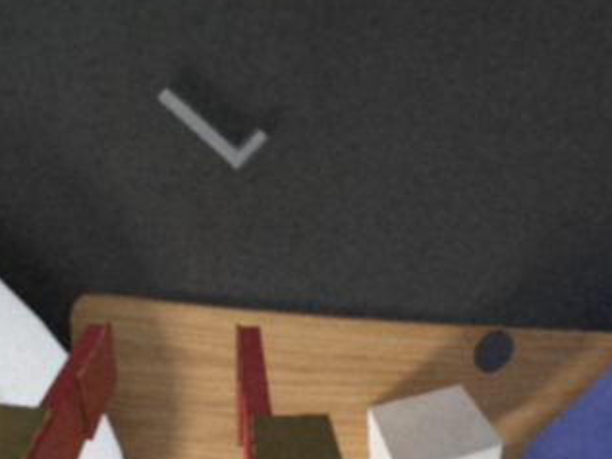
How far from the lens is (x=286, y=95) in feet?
0.56

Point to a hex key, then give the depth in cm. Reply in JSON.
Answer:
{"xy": [213, 132], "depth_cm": 16.4}

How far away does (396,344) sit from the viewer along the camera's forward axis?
0.20 metres

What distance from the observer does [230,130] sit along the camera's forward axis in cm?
17.0

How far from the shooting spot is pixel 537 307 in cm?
21.1

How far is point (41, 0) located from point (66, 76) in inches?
1.30

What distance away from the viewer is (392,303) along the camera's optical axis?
0.649 ft

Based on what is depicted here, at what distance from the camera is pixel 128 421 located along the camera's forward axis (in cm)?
19.0

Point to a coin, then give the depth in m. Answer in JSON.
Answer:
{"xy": [493, 351], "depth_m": 0.207}

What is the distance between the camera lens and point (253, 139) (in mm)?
167

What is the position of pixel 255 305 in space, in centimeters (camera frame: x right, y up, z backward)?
(-2.0, -3.1, -18.8)

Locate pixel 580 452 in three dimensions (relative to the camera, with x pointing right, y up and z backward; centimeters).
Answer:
(14.9, -11.1, -20.3)

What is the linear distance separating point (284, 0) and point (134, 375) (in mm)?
162

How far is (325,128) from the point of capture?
0.576 ft
